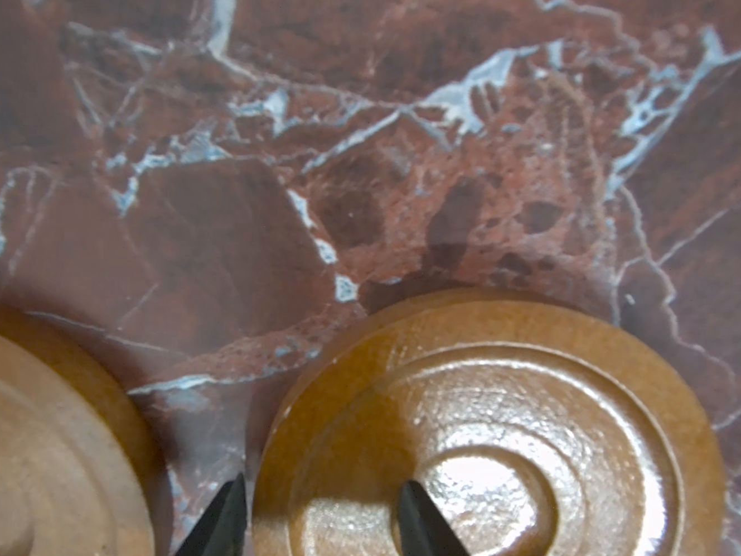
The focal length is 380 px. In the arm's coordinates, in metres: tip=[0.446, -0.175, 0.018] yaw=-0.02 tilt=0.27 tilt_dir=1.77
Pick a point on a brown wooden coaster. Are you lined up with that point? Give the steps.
Brown wooden coaster: at (481, 393)
Going straight down, the gripper lands at: (318, 506)
Offset right in the image ~ 0.036 m
Offset up in the image ~ 0.031 m
Image right, in the arm's axes = (cos(yaw), sin(yaw)) = (cos(-0.02), sin(-0.02)) = (1.000, -0.020)
Image up, in the arm's axes = (-sin(yaw), cos(yaw)) = (0.020, 1.000)
Move = offset right * image right + offset up * image up = 0.036 * (1.000, -0.020) + 0.031 * (0.020, 1.000) = (0.037, 0.030) m
New position = tip + move = (0.446, -0.175) + (0.037, 0.030) = (0.483, -0.145) m
Length of the move = sqrt(0.037**2 + 0.030**2) = 0.048 m
Lined up (within 0.02 m)? 0.048 >= 0.02, so no
